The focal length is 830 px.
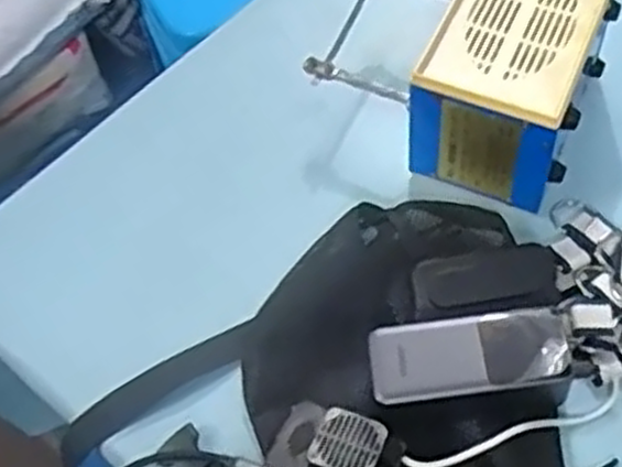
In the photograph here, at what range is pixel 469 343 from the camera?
54.6 cm

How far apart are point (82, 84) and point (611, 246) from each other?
1253mm

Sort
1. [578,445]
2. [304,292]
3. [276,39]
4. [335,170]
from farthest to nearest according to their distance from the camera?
[276,39] → [335,170] → [304,292] → [578,445]

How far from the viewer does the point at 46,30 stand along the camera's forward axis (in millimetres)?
1435

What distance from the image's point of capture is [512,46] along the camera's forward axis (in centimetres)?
58.6

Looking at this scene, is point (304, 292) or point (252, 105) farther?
point (252, 105)

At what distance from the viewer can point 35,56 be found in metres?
1.464

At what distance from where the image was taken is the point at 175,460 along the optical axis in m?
0.572

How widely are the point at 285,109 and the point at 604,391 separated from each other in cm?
38.7

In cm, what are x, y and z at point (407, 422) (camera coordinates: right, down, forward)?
(6.3, 12.0, 54.5)

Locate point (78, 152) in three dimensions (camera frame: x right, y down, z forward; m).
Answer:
(-0.198, -0.071, 0.741)

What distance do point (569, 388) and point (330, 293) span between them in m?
0.180

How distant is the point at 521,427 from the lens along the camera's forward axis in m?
0.535

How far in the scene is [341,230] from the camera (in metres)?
0.631

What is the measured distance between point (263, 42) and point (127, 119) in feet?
0.465

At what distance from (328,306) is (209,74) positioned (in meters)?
0.275

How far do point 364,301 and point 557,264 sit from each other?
147 mm

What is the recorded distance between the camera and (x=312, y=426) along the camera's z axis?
54.2 cm

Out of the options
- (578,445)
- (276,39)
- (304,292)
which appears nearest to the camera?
(578,445)

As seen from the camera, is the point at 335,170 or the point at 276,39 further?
the point at 276,39

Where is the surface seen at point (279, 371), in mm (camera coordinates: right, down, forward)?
(-21, 95, 596)

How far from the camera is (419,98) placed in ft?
1.928
